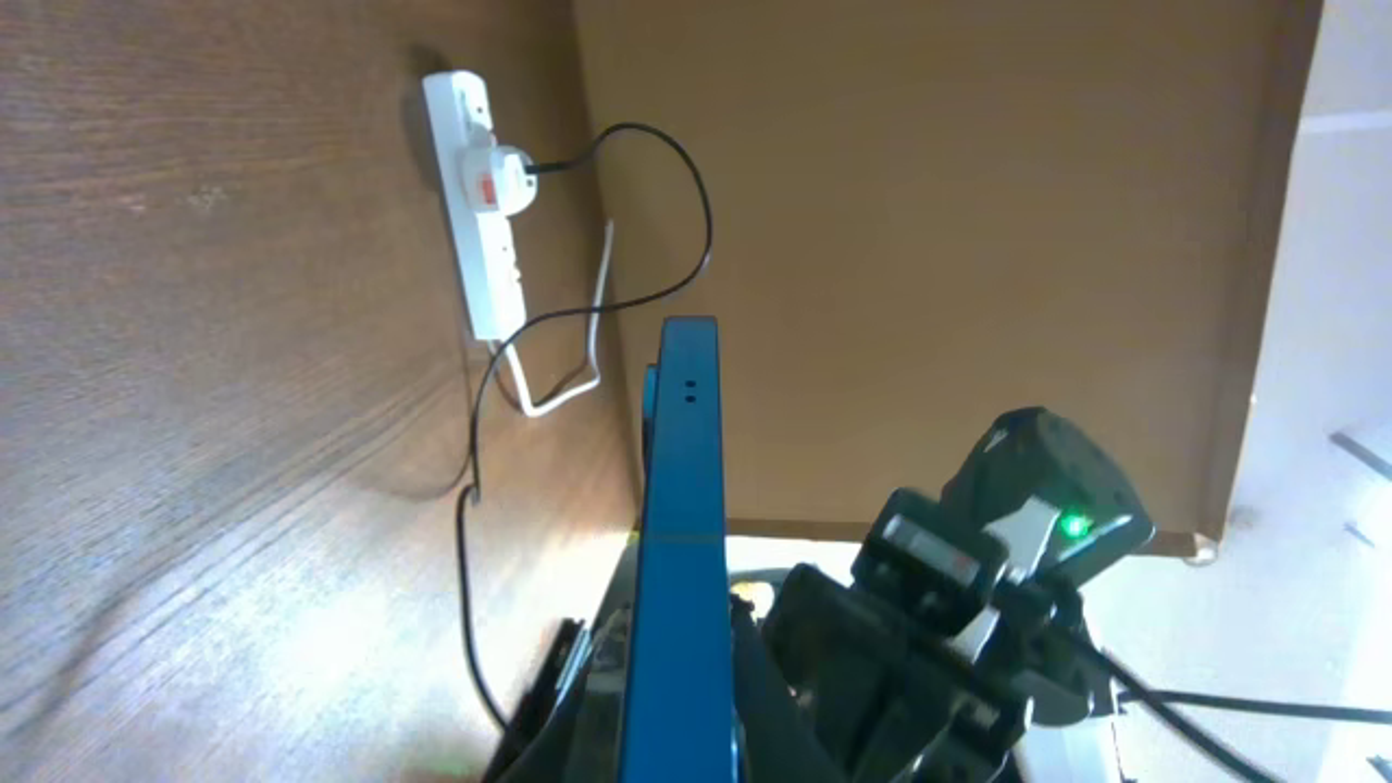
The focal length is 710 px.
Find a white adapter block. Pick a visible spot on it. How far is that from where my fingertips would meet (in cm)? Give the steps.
Where the fingertips would meet: pixel (690, 643), depth ~ 9.5 cm
White adapter block: pixel (457, 96), depth ~ 52.2 cm
Forward = object depth - fingertip depth = 52.2 - 9.5 = 42.7 cm
Right of the fingertips ~ -17.7 cm
Down from the fingertips ~ -25.4 cm
Distance = sqrt(forward**2 + right**2 + down**2) = sqrt(42.7**2 + (-17.7)**2 + (-25.4)**2) = 52.7 cm
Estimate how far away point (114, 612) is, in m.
0.28
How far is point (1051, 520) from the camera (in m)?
0.29
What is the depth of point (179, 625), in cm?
30.8
